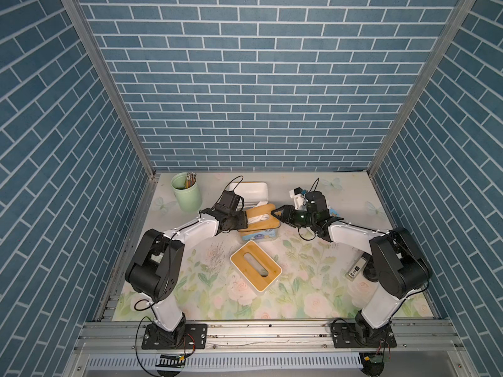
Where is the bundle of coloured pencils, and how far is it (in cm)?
(190, 177), 95.8 cm
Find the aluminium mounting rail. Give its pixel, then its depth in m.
(94, 338), 0.760 m
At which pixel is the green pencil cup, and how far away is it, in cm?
(189, 199), 101.9 cm
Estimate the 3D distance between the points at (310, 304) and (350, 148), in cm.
75.9
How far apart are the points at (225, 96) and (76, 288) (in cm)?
85.6
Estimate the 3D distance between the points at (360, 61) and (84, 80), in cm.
96.9
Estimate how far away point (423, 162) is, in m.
0.899
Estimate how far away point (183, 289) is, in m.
0.849
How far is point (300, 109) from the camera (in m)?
0.992
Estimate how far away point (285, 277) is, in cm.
88.0
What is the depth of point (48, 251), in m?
0.635
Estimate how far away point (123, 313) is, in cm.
80.3
